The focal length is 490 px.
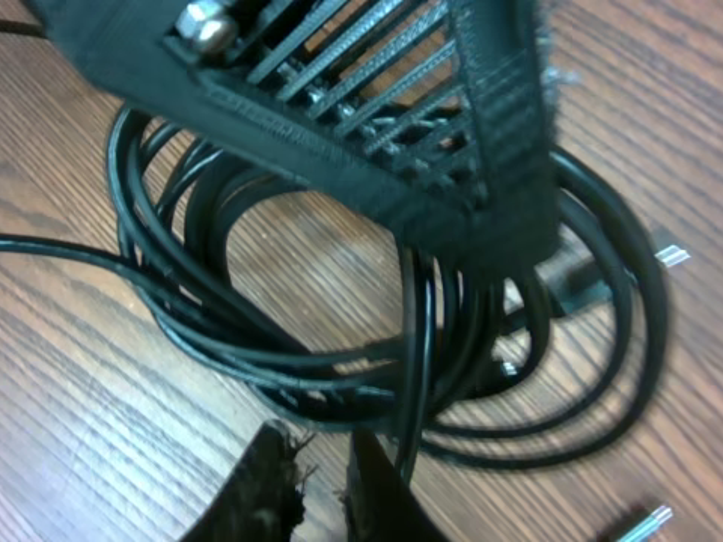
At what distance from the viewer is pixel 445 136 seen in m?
0.074

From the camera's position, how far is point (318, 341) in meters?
0.230

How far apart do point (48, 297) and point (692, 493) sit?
12.37 inches

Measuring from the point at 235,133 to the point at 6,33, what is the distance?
256 millimetres

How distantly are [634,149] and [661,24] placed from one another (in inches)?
2.29

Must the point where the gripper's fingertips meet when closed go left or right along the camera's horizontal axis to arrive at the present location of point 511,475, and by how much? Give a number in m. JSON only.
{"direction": "right", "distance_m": 0.074}

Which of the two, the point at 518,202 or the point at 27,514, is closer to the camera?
the point at 518,202

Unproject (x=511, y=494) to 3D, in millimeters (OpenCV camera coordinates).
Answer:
(67, 101, 226)

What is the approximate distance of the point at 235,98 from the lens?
7.0 centimetres

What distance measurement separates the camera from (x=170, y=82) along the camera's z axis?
0.225 ft

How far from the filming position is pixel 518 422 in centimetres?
22.6

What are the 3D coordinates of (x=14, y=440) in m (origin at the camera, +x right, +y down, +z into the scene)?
(-0.176, 0.086, 0.234)

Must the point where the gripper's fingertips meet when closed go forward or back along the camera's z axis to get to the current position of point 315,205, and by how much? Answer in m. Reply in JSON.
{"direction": "forward", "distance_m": 0.137}

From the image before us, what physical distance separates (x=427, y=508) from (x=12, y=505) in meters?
0.206

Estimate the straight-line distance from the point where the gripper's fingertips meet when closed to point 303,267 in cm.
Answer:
14.3

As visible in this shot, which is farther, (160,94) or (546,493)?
(546,493)

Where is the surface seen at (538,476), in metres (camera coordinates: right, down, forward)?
(0.079, 0.093, 0.225)

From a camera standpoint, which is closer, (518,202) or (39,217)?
(518,202)

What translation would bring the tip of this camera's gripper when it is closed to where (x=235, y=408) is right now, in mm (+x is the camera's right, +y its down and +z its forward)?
(-54, 32, 136)

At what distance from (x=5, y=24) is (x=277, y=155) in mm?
262

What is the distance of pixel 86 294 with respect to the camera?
23.5cm

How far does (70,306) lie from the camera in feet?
0.771

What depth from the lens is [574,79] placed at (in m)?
0.229

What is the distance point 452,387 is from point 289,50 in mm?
91

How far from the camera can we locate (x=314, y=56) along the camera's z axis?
0.228 ft
